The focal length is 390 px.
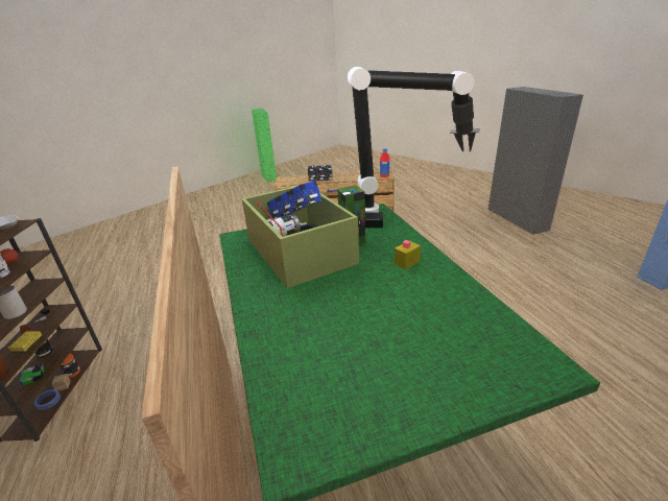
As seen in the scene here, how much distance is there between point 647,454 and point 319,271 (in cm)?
138.1

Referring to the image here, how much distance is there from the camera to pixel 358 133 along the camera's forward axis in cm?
145.4

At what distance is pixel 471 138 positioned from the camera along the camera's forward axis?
1.499 m

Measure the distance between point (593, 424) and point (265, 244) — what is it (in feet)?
4.781

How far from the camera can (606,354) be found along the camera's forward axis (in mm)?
1836

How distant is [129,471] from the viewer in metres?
1.462

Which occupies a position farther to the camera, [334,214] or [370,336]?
[334,214]

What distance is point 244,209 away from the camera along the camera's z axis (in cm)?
139.8

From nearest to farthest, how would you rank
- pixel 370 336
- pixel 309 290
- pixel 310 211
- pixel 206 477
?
pixel 206 477
pixel 370 336
pixel 309 290
pixel 310 211

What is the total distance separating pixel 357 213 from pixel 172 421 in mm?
943

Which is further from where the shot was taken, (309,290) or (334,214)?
(334,214)

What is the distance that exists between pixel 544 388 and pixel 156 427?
74.5 centimetres

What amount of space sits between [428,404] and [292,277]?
55.3cm

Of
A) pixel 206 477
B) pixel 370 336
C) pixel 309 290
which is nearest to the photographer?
pixel 206 477

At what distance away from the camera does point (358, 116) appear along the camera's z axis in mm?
1420

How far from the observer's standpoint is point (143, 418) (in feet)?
1.520

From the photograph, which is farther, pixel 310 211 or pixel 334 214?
pixel 310 211

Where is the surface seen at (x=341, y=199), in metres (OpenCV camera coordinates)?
(0.027, -0.175, 1.333)

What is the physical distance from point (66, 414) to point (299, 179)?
1.917 meters

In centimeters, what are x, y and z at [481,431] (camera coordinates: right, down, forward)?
(28.8, 35.3, 75.3)

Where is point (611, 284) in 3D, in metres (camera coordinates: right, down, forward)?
(1.658, 0.203, 2.309)

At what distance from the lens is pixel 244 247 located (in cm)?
142.9

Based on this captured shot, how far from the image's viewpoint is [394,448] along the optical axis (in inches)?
28.14
